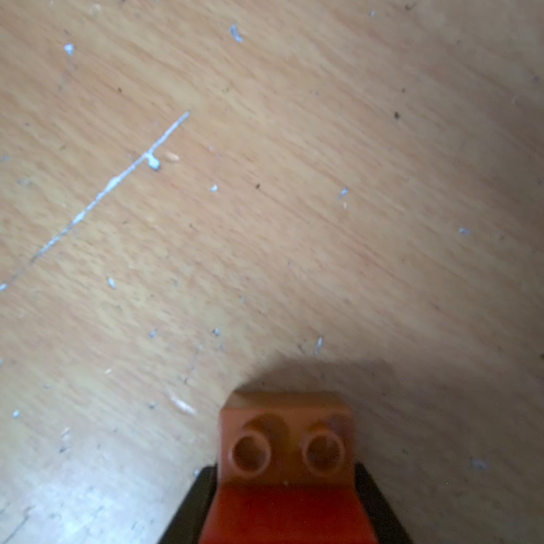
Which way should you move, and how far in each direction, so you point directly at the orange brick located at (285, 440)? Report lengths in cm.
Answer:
right 0.2 cm, up 2.0 cm
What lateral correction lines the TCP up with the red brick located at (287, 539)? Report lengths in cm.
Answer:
right 0.2 cm
